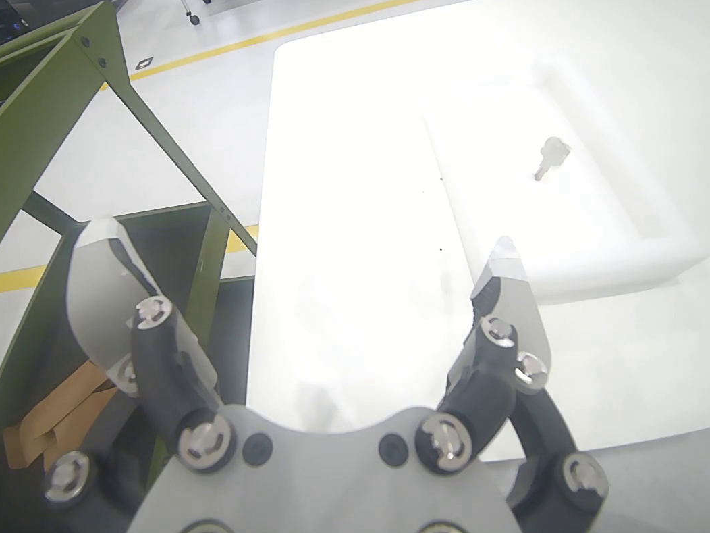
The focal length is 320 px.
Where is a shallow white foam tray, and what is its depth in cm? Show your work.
Position in the image: (599, 227)
Edge pixels: (453, 215), (641, 158)
Size in the image = sqrt((641 - 453)**2 + (215 - 158)**2) = 196 px
Physical size ~ 17.7 cm
Distance = focal length * physical size / size in the image = 320 * 17.7 / 196 = 28.9 cm
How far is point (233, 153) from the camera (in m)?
1.501
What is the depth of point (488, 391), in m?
0.072
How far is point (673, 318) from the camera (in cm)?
23.4
